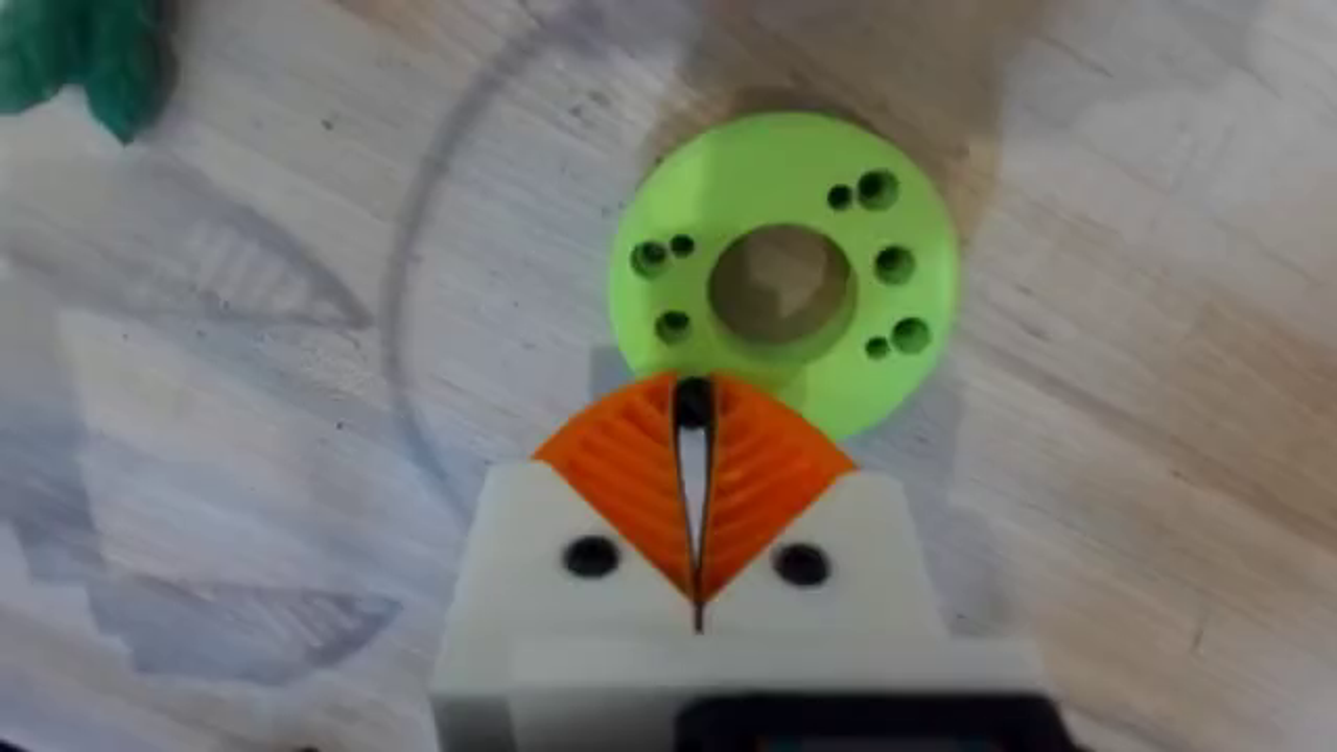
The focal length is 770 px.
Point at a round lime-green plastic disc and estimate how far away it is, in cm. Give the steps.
Location: (778, 178)
Edges: (625, 210), (951, 315)
Size in pixels = √((951 − 625)² + (315 − 210)²) = 342 px
Actual size ≈ 8.6 cm
Distance = focal length × actual size ÷ size in pixels = 770 × 8.6 ÷ 342 = 19.4 cm
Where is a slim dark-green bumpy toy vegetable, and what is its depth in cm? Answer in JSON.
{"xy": [86, 51], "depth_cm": 18.1}
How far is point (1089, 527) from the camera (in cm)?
23.4
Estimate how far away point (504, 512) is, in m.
0.148
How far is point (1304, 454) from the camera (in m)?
0.221
